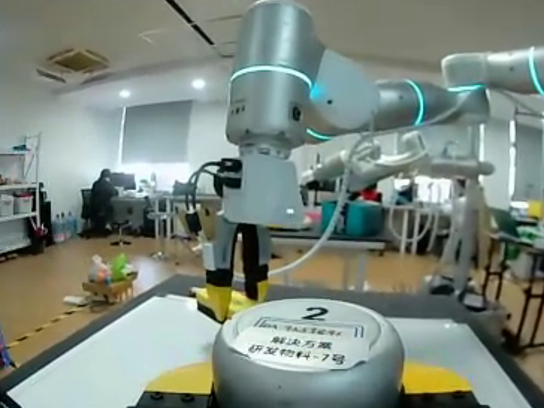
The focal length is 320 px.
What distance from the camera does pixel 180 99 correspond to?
531.8cm

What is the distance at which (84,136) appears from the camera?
484.4 centimetres

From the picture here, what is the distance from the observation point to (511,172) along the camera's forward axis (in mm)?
3744

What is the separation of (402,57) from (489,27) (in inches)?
50.92

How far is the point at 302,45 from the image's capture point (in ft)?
1.13

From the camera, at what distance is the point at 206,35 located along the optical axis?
123.30 inches

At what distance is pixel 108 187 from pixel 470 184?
518.1 centimetres

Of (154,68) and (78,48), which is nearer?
(78,48)

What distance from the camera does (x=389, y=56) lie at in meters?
3.38

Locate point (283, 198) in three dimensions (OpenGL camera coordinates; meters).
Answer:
(0.012, 0.006, -0.346)

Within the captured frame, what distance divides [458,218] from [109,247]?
4.48 metres

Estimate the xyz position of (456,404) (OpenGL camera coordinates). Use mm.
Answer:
(48, -53, -61)

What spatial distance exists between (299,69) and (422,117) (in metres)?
0.29

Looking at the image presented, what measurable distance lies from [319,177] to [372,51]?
2527 mm

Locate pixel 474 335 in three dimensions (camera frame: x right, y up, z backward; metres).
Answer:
(0.334, -0.217, -0.415)

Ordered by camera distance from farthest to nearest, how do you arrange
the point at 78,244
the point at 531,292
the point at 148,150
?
the point at 148,150 → the point at 78,244 → the point at 531,292

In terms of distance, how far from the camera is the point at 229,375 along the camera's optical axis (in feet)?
0.23

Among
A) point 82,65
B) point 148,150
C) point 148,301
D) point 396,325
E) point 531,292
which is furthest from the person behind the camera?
point 148,150

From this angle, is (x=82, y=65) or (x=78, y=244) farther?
(x=78, y=244)

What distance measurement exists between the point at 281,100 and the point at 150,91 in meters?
5.23

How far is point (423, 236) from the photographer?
4083mm

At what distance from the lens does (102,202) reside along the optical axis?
4.94m

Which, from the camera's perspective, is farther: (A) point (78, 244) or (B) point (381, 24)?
(A) point (78, 244)
